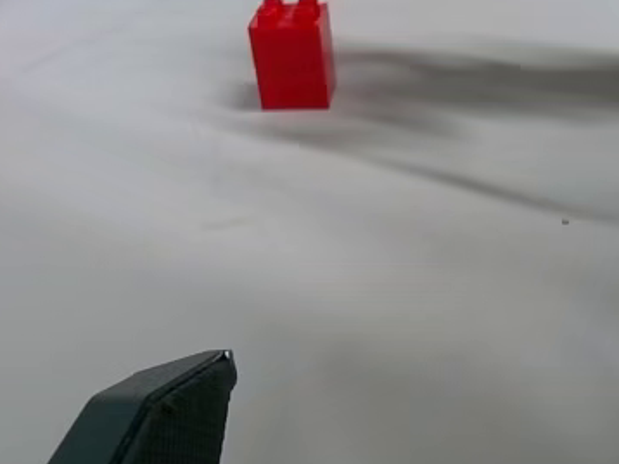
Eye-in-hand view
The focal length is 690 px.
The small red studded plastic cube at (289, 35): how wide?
roughly 3.2 cm
